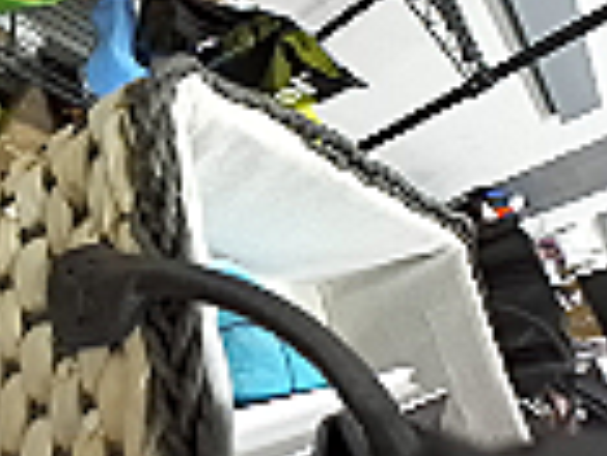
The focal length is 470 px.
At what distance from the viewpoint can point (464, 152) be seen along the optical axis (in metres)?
1.74

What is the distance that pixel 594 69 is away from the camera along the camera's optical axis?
1.31m

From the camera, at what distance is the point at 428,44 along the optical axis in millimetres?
1225

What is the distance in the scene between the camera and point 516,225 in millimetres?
1516

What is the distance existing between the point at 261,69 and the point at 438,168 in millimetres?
1242

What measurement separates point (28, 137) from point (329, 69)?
558 mm

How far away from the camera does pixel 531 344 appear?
1365 mm

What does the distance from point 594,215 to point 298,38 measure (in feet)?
7.49

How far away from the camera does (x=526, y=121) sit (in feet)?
5.29

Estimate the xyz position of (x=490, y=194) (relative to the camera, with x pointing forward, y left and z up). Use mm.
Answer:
(1943, -757, 137)

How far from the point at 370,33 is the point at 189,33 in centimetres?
67.7

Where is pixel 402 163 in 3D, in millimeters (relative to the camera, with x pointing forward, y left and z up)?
(1738, -360, 238)

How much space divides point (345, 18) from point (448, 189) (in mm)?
1137

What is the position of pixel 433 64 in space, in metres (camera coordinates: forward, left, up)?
(1.289, -0.350, 0.443)

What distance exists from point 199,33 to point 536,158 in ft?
5.23

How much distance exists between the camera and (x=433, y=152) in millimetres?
1712

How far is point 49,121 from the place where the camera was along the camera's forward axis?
87.7 centimetres

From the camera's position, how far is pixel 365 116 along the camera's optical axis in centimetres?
145.7
